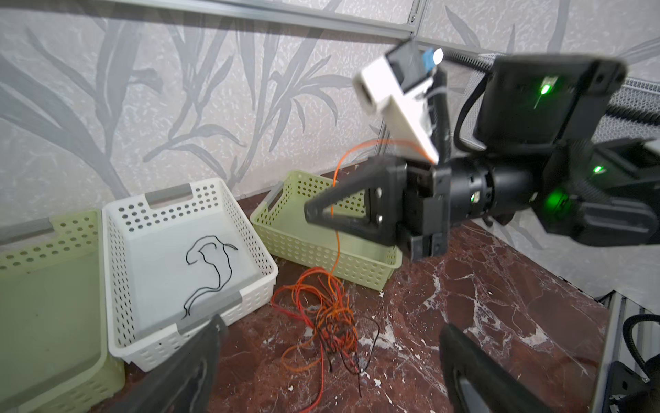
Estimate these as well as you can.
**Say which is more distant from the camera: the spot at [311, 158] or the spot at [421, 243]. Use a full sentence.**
Measured from the camera, the farther of the spot at [311, 158] and the spot at [421, 243] is the spot at [311, 158].

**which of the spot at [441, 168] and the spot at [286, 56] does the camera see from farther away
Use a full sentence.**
Of the spot at [441, 168] and the spot at [286, 56], the one with the larger depth is the spot at [286, 56].

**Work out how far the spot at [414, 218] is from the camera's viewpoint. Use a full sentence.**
The spot at [414, 218] lies at roughly 17.6 centimetres from the camera.

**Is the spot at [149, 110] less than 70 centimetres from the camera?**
Yes

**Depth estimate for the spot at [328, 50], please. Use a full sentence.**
The z-distance from the camera to the spot at [328, 50] is 60.2 centimetres.

